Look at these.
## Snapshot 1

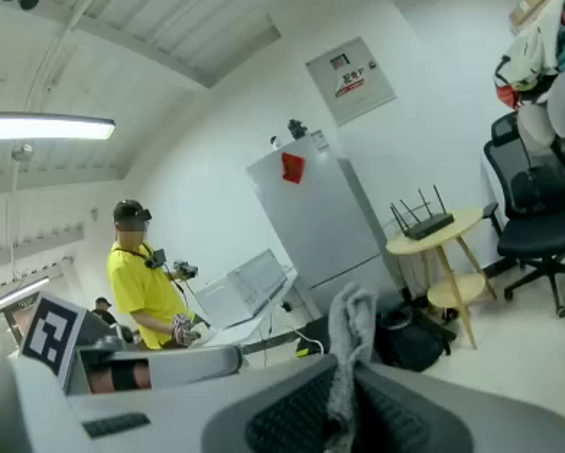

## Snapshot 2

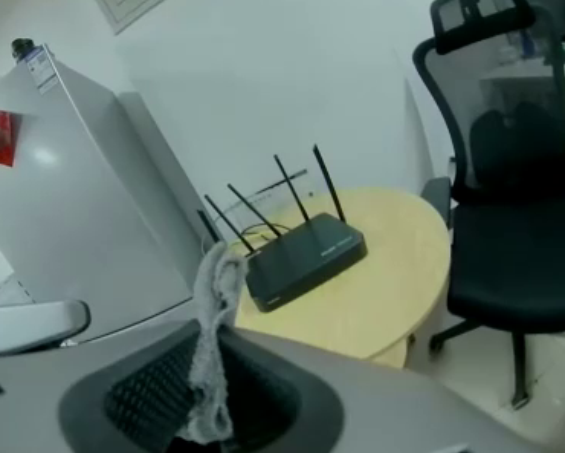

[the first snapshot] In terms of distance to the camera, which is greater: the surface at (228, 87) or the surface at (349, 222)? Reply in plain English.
The surface at (228, 87) sits farther back.

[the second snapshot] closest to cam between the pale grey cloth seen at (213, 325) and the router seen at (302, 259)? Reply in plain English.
the pale grey cloth

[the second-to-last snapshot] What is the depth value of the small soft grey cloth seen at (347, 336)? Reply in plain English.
Around 0.10 meters.

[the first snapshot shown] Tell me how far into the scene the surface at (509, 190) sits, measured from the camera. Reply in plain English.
Depth: 0.95 meters.

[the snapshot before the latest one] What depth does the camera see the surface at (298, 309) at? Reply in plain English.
2.09 meters, roughly.

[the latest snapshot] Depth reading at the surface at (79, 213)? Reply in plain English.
Roughly 0.45 meters from the viewpoint.

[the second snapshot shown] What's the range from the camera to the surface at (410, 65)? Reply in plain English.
I'd say 0.76 meters.

